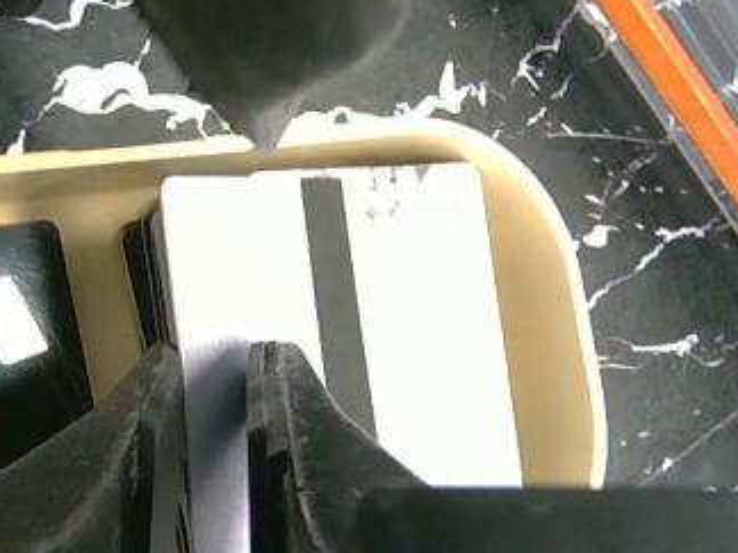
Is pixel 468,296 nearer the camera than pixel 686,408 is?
Yes.
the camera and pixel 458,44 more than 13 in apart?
No.
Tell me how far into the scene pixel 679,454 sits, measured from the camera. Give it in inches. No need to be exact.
11 in from the camera.
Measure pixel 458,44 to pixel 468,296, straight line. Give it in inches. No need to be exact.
Around 3 in, point to point.
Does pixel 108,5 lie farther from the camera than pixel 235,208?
Yes.
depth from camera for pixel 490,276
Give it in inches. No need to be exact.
Close to 7 in.
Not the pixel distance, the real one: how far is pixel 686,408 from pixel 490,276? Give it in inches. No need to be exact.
Just about 5 in.
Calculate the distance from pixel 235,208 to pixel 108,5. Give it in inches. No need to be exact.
Approximately 3 in.
